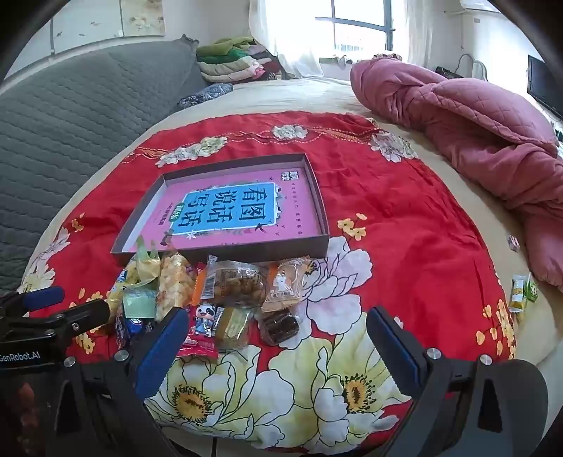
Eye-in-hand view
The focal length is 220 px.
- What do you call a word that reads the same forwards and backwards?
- A palindrome
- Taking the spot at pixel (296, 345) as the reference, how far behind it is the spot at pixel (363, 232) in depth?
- Roughly 9.2 centimeters.
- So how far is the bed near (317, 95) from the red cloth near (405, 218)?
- It comes to 93.3 centimeters.
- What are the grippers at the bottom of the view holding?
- Nothing
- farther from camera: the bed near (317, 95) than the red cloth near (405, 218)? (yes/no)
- yes
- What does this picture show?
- A robot's gripper arms reach over a bed with a red floral sheet, where a box with a purple inside and a group of packaged items are laid out.
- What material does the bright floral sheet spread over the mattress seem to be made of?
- Woven fabric
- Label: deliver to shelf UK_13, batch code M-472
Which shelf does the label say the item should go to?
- The item should go to shelf UK_13.
